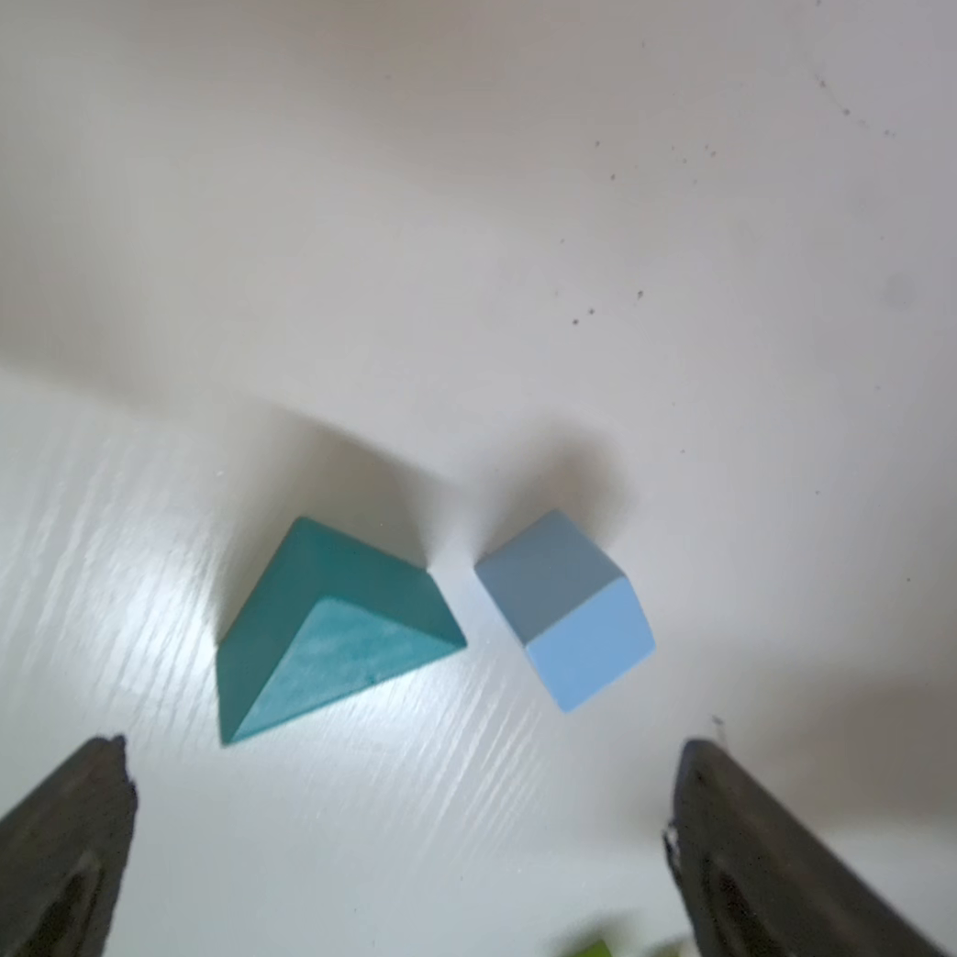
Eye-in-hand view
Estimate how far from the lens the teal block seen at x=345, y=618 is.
5.0 in
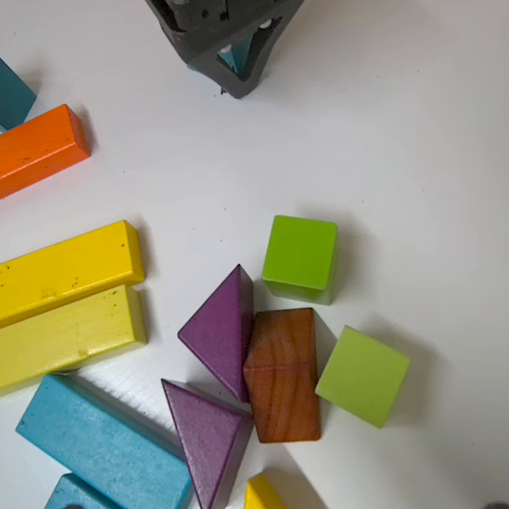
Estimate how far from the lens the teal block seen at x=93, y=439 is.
8.2 in
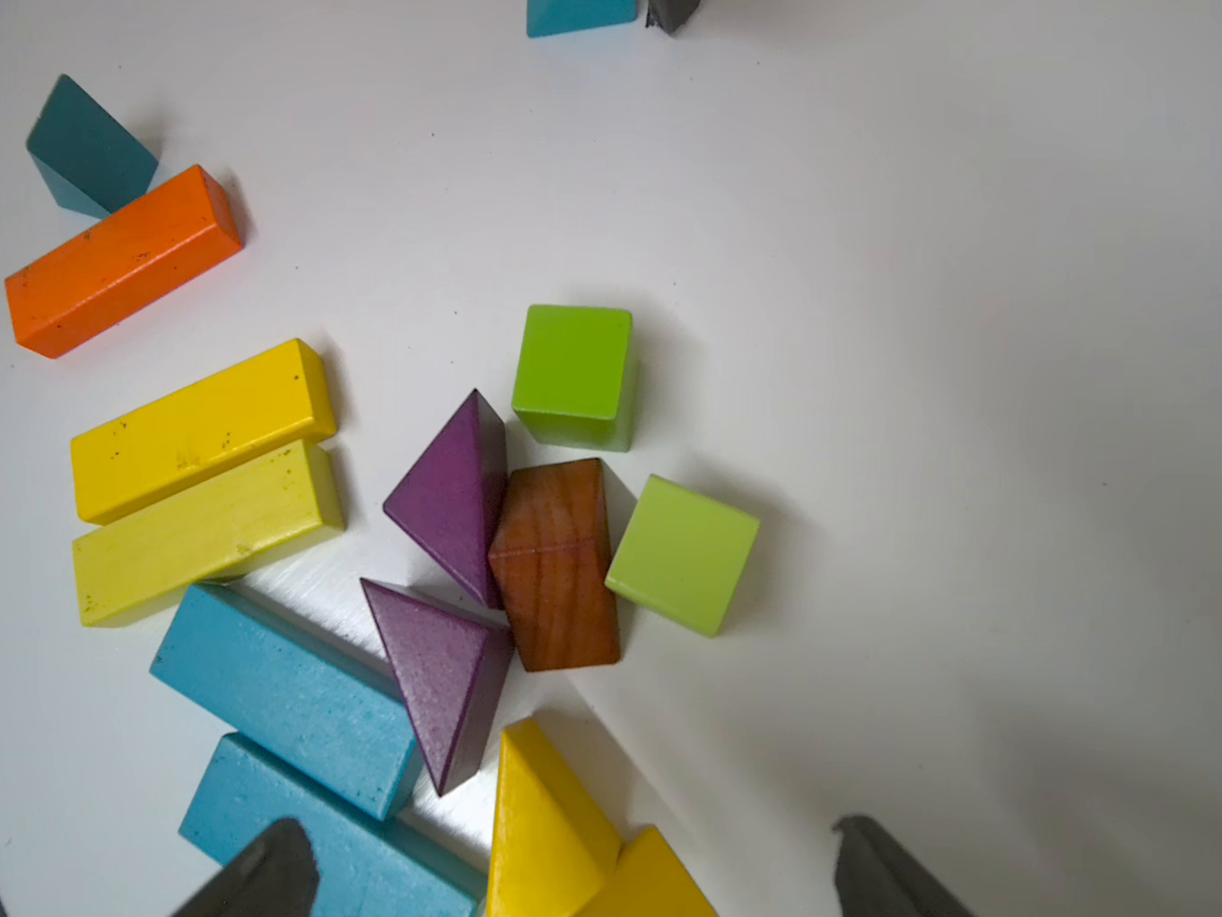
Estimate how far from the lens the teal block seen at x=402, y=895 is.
6.5 in
